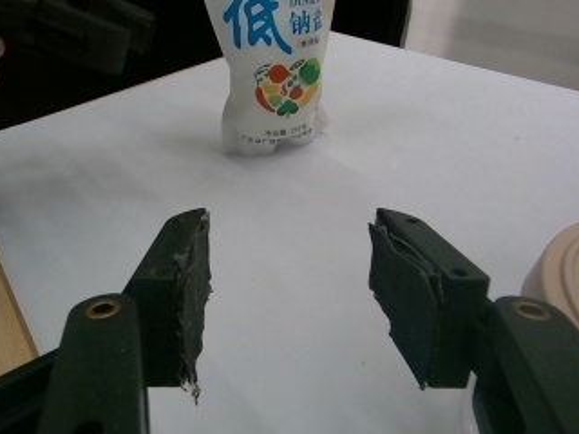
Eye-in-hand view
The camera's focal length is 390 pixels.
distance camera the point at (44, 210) Roughly 28.1 cm.
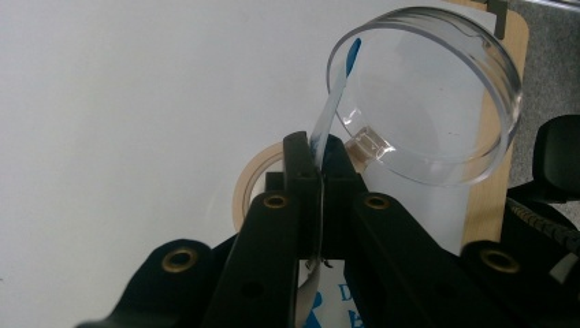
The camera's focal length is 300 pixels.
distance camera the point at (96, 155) Roughly 26.8 cm.
